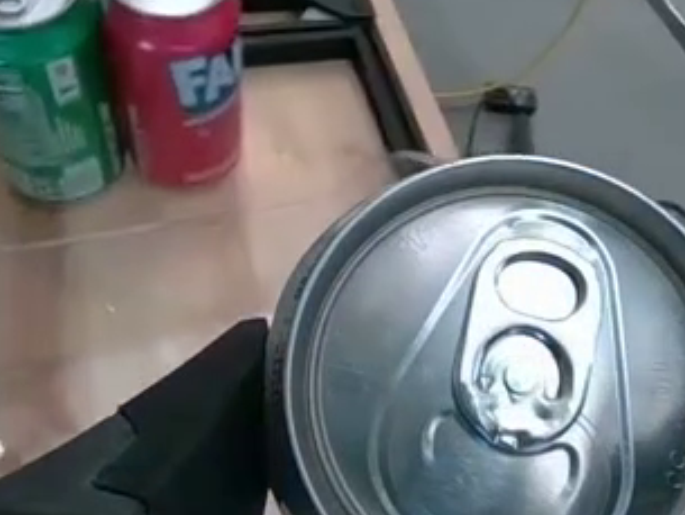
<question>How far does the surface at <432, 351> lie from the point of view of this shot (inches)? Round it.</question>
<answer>Its depth is about 3in.</answer>
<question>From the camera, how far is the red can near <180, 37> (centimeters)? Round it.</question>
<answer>33cm, roughly.</answer>
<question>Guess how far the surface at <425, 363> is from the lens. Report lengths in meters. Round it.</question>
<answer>It's roughly 0.09m from the lens.</answer>
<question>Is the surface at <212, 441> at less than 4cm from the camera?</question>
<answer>no</answer>
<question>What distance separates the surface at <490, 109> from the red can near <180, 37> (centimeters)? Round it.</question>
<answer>159cm</answer>
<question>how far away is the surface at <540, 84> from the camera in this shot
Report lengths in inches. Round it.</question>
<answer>Approximately 75in.</answer>
